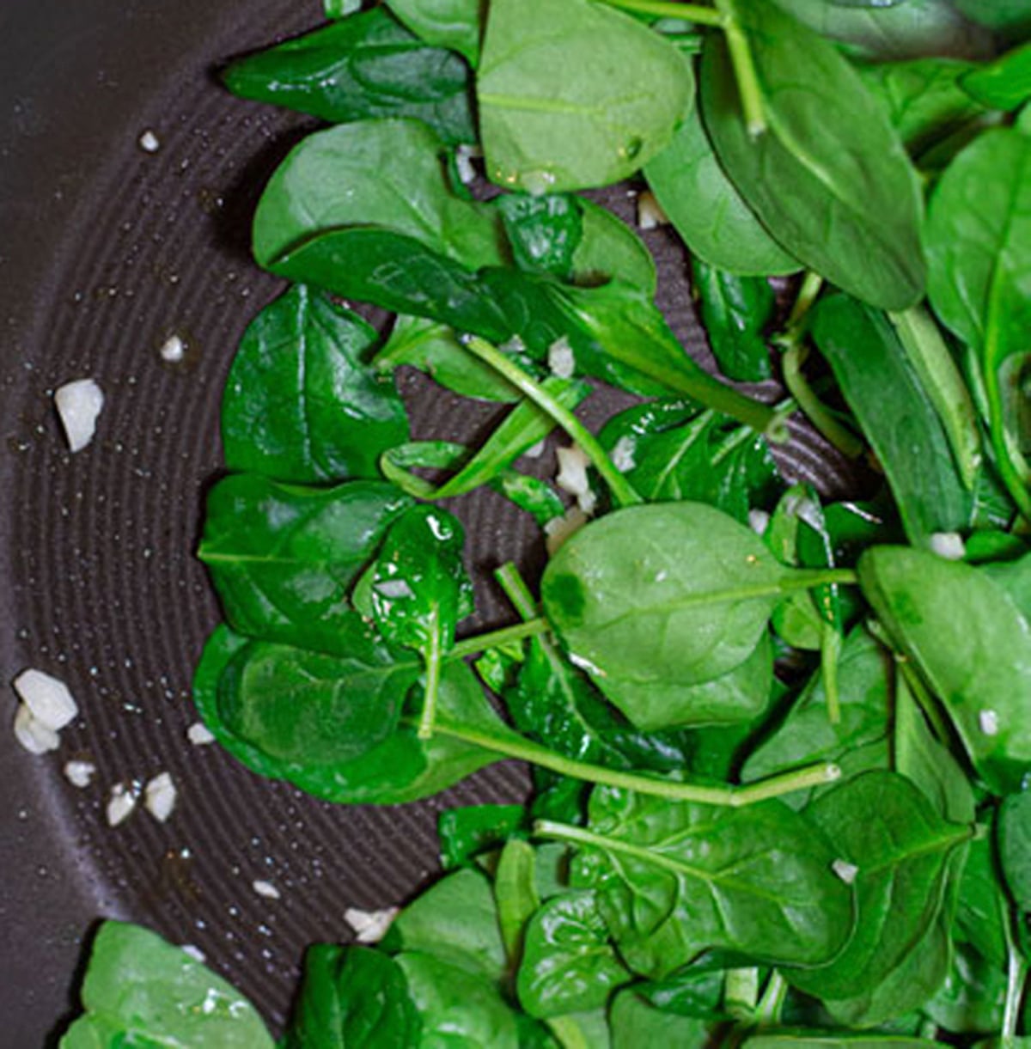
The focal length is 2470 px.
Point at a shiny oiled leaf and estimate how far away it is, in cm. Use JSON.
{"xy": [711, 881], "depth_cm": 36.0}
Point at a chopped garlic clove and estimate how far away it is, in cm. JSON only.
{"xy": [79, 411], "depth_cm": 37.1}
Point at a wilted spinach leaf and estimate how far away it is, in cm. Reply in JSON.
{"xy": [361, 76], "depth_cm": 35.1}
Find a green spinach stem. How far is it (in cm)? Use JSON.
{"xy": [637, 779], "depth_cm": 36.0}
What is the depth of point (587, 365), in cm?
35.7
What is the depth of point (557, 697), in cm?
36.9
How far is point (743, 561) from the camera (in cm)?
35.1
